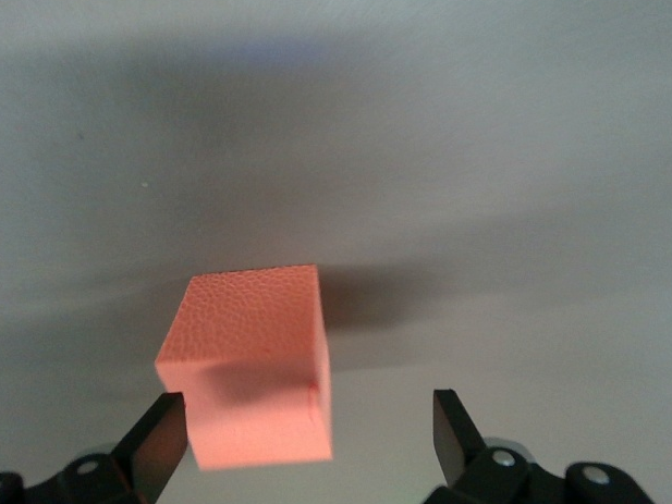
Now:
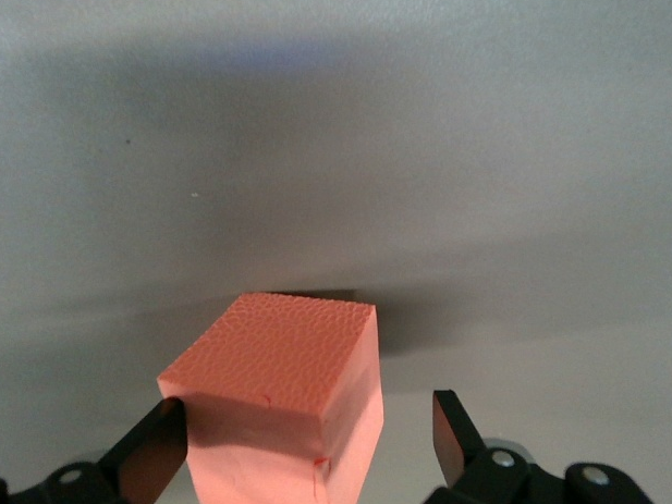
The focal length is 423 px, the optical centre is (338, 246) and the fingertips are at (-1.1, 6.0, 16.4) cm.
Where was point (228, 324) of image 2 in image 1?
[193, 306]
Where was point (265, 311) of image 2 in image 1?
[221, 288]
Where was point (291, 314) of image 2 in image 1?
[246, 285]
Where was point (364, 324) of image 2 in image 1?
[313, 281]
